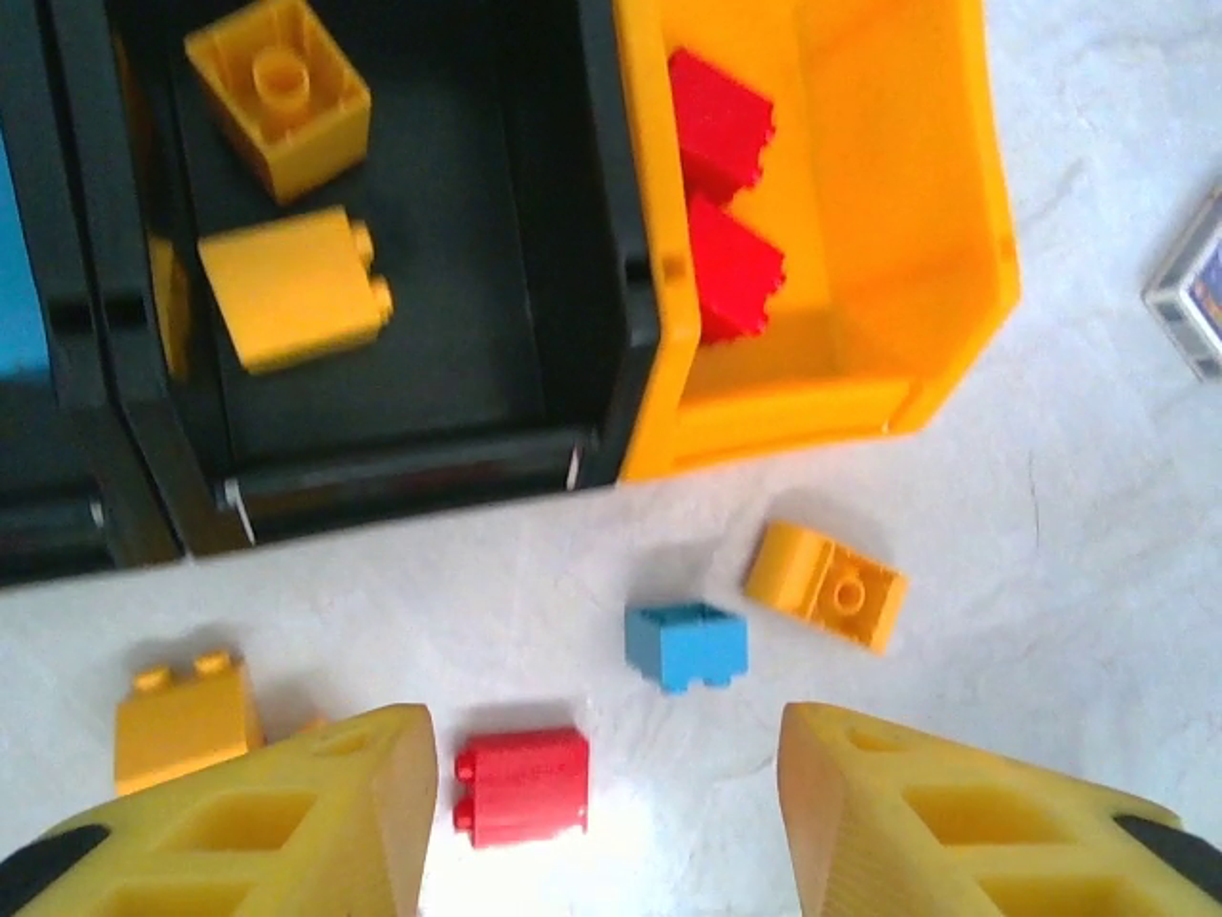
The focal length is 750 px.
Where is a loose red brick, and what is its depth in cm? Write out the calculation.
Pixel: (522, 784)
Endpoints: (516, 732), (526, 841)
Span in the image = √((526 − 516)² + (841 − 732)²) = 109 px
Physical span ≈ 3.4 cm
Depth = focal length × physical span / span in the image = 750 × 3.4 / 109 = 23.4 cm
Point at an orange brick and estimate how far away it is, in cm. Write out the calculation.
Pixel: (825, 583)
Endpoints: (753, 554), (898, 613)
Span in the image = √((898 − 753)² + (613 − 554)²) = 157 px
Physical span ≈ 6.0 cm
Depth = focal length × physical span / span in the image = 750 × 6.0 / 157 = 28.7 cm
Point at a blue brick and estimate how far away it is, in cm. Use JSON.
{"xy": [686, 646], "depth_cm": 24.2}
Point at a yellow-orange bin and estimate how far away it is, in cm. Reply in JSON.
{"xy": [898, 213], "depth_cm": 26.1}
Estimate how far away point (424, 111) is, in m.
0.243
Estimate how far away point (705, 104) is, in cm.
24.0
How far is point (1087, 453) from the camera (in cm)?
34.5
